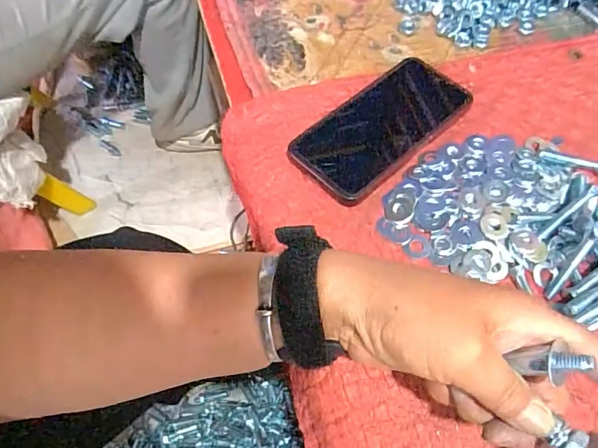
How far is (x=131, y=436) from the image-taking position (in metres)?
0.69

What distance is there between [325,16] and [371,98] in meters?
0.14

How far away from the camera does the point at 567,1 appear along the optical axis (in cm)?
50.6

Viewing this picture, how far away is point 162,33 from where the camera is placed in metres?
0.73

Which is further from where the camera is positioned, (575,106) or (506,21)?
(506,21)

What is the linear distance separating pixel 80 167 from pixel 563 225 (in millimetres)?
919

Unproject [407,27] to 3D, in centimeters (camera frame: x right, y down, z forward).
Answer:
(11.5, -20.5, 49.3)

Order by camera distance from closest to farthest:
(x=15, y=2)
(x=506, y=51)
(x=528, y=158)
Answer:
(x=528, y=158) → (x=506, y=51) → (x=15, y=2)

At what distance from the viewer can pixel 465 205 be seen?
363 mm

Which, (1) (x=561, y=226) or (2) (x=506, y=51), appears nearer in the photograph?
(1) (x=561, y=226)

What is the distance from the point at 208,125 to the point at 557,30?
25.38 inches

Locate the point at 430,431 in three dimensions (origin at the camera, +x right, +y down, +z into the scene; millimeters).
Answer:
(85, 134, 279)

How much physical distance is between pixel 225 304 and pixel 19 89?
616 mm

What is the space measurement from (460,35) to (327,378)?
37.8cm

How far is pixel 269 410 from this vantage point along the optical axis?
695 millimetres

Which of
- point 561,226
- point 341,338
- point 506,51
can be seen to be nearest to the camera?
point 341,338

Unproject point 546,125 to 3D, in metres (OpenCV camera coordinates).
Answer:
(0.230, -0.091, 0.419)

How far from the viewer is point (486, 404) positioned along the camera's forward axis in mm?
198

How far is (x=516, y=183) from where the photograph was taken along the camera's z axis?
1.223ft

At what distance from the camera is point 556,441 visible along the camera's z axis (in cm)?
19.7

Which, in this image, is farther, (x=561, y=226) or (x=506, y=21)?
(x=506, y=21)

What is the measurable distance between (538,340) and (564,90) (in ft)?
1.08

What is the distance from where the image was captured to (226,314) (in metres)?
0.23
